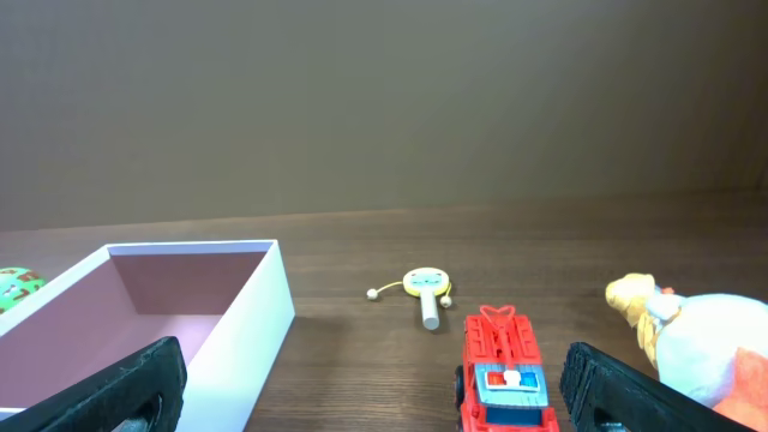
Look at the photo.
- tool tip to the toy truck: 0.16 metres.
